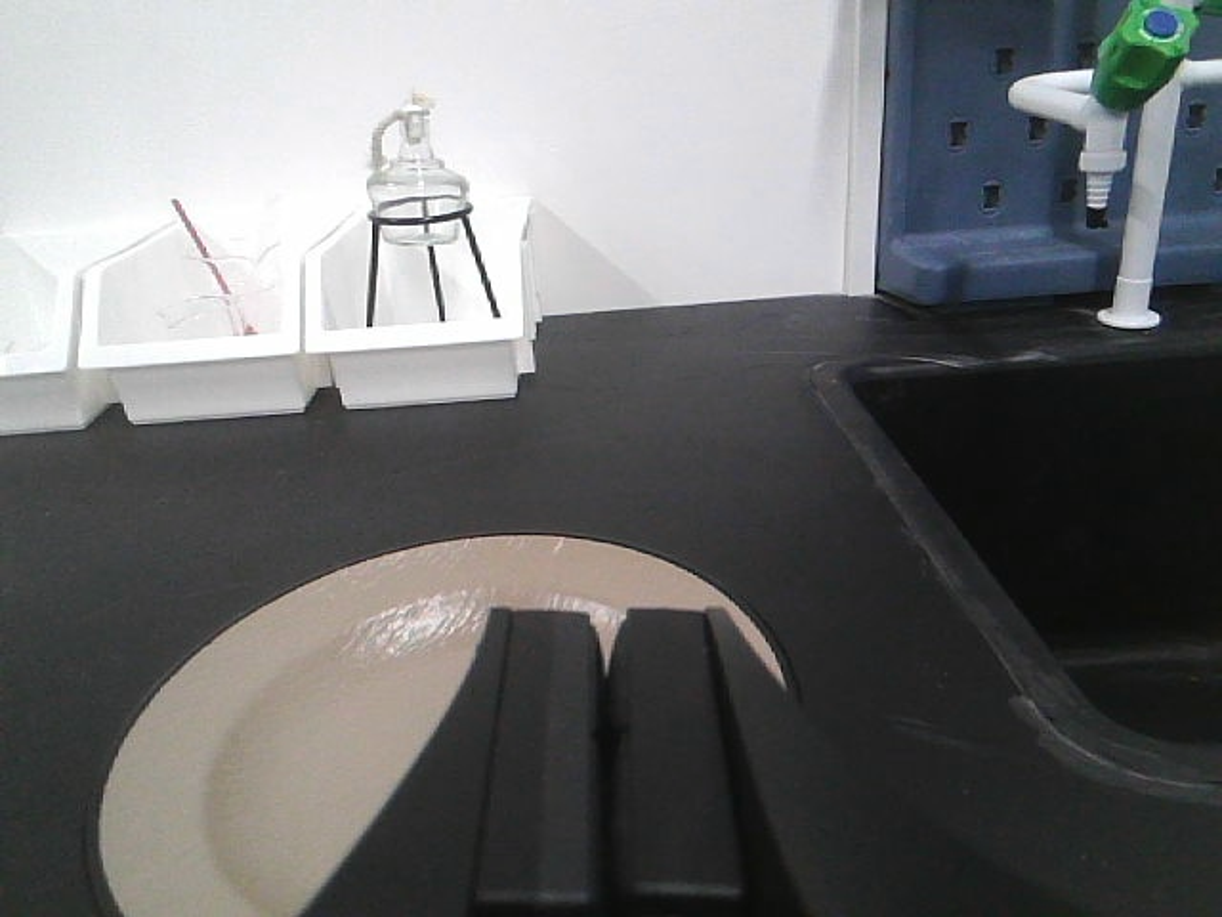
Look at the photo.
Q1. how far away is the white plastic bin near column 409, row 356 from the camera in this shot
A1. 67.9 centimeters

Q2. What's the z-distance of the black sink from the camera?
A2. 74.8 centimeters

